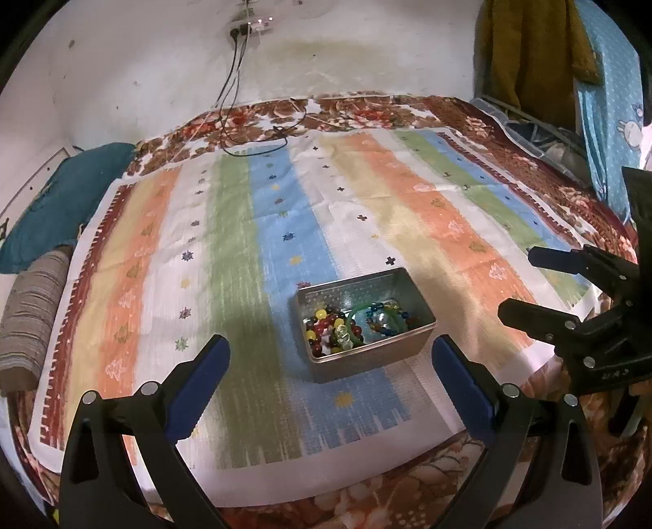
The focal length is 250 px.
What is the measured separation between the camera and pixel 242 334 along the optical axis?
11.97 inches

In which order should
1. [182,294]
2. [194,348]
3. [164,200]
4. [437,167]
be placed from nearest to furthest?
[194,348], [182,294], [164,200], [437,167]

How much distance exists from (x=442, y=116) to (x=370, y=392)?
114.2 cm

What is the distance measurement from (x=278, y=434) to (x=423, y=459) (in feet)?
0.503

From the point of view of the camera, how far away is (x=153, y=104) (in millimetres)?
671

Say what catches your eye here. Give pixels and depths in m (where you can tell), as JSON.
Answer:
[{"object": "small silver metal tin", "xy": [364, 325], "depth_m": 0.321}, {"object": "brown floral bedspread", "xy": [366, 108], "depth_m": 0.865}, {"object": "striped grey roll", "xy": [29, 318]}, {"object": "striped cloth", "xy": [253, 227], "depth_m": 0.452}, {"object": "teal pillow", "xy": [56, 207]}]

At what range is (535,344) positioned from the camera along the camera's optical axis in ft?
0.879

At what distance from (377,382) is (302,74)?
43.20 inches

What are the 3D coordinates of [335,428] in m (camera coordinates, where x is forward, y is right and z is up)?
(0.224, 0.006, -0.168)

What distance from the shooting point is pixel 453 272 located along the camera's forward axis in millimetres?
378

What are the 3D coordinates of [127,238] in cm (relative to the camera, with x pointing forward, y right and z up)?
(44.0, -47.2, 7.0)

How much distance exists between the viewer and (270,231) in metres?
0.443

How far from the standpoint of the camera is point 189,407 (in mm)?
68

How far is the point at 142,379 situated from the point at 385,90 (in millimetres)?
1314

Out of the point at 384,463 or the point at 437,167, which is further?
the point at 437,167

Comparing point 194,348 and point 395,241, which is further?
point 395,241

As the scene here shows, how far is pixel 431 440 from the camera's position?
0.202m

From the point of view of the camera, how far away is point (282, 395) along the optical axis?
25.2 centimetres
